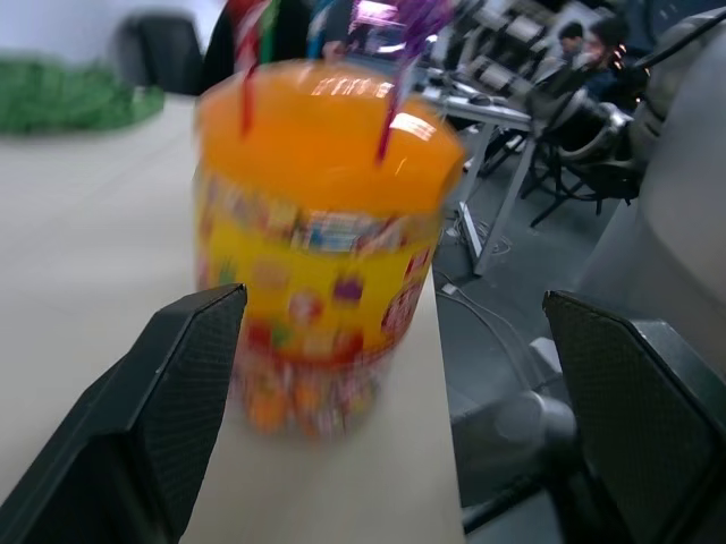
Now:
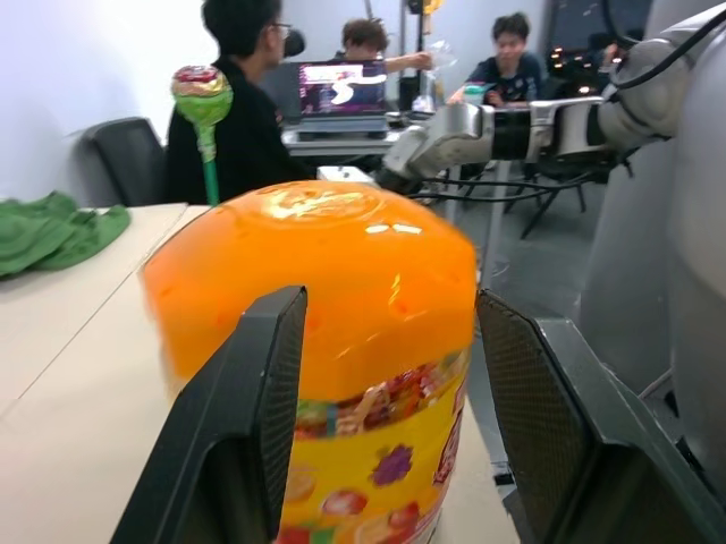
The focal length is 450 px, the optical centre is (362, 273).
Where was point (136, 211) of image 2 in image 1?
[170, 97]
